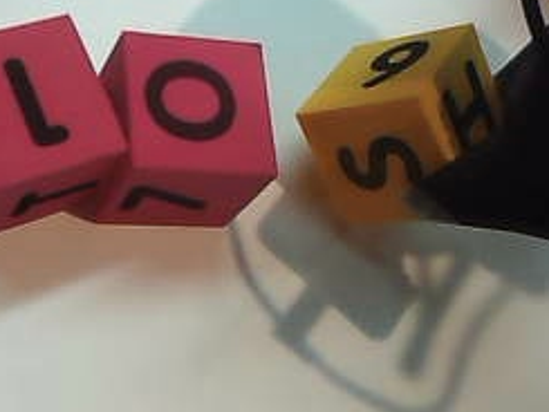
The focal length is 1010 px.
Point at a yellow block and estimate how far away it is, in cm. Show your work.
Pixel: (404, 104)
Opposite edges: (314, 157), (495, 92)
Span in the image = √((495 - 314)² + (157 - 92)²) = 192 px
Physical span ≈ 6.7 cm
Depth = focal length × physical span / span in the image = 1010 × 6.7 / 192 = 35.2 cm
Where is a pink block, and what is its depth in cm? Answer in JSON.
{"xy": [12, 119], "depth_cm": 29.7}
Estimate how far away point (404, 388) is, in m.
0.380
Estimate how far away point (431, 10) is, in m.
0.451
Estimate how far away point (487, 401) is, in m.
0.390
